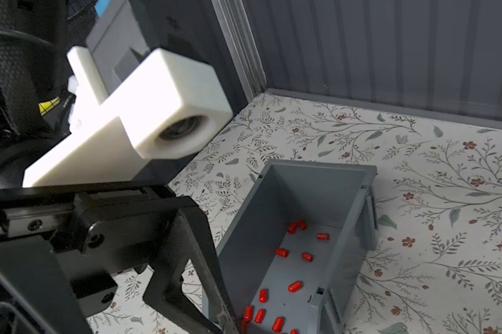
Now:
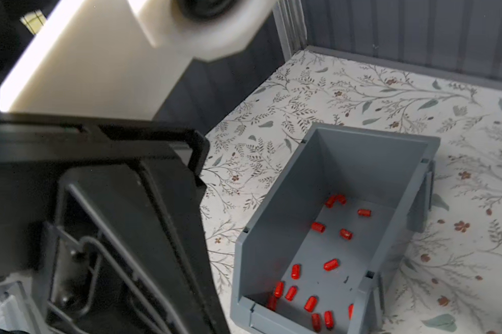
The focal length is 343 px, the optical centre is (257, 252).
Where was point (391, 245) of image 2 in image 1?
[337, 264]
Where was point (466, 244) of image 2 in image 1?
[413, 257]
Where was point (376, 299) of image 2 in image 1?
[330, 313]
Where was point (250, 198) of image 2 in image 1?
[219, 231]
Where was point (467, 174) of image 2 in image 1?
[410, 195]
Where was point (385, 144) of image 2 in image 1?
[332, 174]
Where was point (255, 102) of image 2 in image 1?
[221, 142]
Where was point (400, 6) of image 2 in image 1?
[343, 52]
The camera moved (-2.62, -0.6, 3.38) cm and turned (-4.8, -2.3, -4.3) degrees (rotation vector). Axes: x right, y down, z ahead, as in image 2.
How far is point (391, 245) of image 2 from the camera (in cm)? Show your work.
In image 1: (337, 264)
Lens distortion: small
With the camera's turn undone = (337, 264) rotated by (4.8, 2.3, 4.3) degrees = (352, 242)
Parallax in x = 352 - 391 = -39 px
Pixels from centre = 352 - 257 = 95 px
Depth = (focal length · move right - pixels from centre · move ahead) / parallax = (343 · (-2.62) - 95 · 3.38) / (-39) = (-898.66 - 321.1) / (-39) = -1219.76 / (-39) = 31.3 cm
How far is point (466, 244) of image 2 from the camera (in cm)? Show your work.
In image 1: (413, 257)
Lens distortion: small
With the camera's turn undone = (413, 257) rotated by (4.8, 2.3, 4.3) degrees = (430, 241)
Parallax in x = 430 - 466 = -36 px
Pixels from centre = 430 - 257 = 173 px
Depth = (focal length · move right - pixels from centre · move ahead) / parallax = (343 · (-2.62) - 173 · 3.38) / (-36) = (-898.66 - 584.74) / (-36) = -1483.4 / (-36) = 41.2 cm
